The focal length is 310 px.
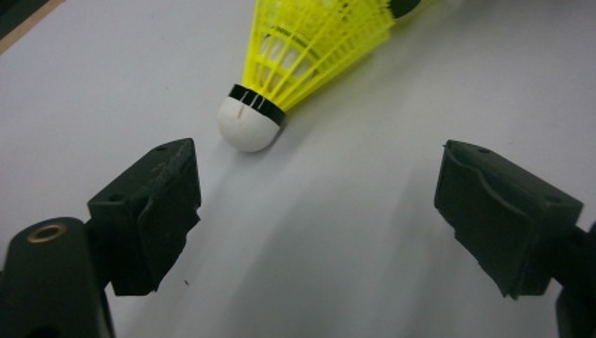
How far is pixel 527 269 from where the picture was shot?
6.5 centimetres

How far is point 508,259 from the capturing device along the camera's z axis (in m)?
0.069

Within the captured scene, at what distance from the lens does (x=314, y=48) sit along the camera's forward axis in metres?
0.132

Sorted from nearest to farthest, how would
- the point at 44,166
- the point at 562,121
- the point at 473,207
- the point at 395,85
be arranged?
the point at 473,207
the point at 562,121
the point at 395,85
the point at 44,166

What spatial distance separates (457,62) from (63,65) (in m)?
0.272

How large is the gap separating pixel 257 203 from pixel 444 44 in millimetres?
120

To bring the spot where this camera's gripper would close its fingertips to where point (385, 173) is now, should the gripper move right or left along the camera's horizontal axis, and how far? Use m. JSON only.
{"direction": "right", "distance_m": 0.031}

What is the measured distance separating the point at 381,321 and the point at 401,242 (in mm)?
27

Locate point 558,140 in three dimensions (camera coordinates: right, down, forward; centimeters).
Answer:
(9.7, -1.1, 11.3)

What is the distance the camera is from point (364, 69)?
0.155m

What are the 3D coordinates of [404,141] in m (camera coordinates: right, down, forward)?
(0.045, -0.012, 0.129)

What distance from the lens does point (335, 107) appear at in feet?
0.482

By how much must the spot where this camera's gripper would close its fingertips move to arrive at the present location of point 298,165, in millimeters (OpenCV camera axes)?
(-4, 3, 27)

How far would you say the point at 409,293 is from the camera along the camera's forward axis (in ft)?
0.326

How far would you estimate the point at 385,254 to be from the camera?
0.107 metres

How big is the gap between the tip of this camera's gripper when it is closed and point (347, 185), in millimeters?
25

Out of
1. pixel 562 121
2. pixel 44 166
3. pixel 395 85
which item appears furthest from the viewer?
pixel 44 166

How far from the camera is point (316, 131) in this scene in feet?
0.467

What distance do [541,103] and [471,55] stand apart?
0.038m

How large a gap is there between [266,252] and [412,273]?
5.3 cm

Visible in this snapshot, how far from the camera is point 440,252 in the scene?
0.339 feet

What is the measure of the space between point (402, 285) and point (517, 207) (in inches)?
1.87

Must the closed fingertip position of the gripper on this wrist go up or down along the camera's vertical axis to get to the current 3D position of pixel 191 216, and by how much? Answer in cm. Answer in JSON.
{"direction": "down", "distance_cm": 1.9}

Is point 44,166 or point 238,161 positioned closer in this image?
point 238,161

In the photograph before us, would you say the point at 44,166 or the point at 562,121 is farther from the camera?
the point at 44,166

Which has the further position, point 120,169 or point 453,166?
point 120,169

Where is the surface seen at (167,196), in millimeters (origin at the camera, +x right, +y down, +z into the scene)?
(-33, 7, 78)
